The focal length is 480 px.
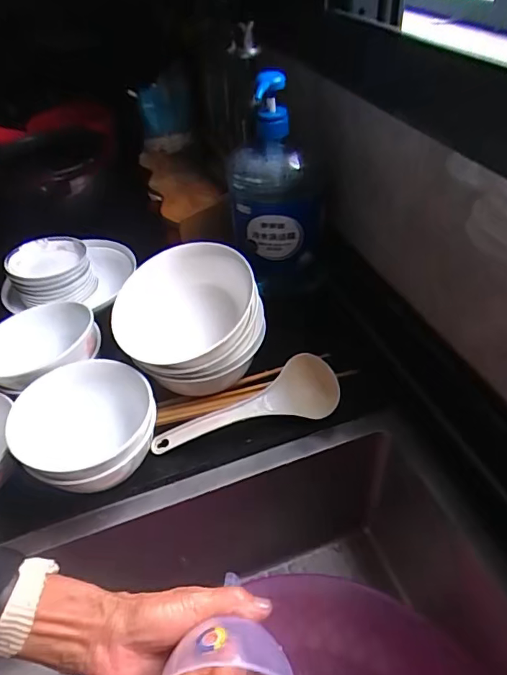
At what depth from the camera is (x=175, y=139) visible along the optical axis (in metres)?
0.809

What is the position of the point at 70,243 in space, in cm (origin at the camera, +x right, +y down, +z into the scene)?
(-24.9, -12.8, 65.1)

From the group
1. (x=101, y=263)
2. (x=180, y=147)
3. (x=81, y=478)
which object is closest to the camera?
(x=81, y=478)

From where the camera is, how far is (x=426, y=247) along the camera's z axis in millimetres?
597

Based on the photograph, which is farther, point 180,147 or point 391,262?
point 180,147

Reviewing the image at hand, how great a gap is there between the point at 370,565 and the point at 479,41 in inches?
29.02

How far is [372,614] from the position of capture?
49.0 cm

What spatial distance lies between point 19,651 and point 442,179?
0.556 meters

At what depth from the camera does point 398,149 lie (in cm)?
46.0

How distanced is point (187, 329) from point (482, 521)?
0.371 meters

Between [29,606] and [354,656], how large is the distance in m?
0.358

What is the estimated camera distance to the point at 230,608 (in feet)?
1.073

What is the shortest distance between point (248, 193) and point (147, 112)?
0.352m

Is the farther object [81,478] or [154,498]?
[154,498]

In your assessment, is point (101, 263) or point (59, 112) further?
point (59, 112)

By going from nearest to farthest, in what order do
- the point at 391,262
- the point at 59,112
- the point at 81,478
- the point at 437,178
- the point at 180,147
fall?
the point at 81,478 → the point at 437,178 → the point at 391,262 → the point at 180,147 → the point at 59,112

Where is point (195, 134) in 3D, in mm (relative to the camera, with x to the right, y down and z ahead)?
(-92, -322, 758)

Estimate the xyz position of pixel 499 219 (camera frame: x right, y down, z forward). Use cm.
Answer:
(29.6, -14.3, 57.4)

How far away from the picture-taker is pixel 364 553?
0.610m

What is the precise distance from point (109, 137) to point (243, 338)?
67.0 centimetres

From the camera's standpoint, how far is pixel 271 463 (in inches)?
18.96

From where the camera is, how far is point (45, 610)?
31.1 centimetres

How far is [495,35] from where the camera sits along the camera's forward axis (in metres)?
0.672
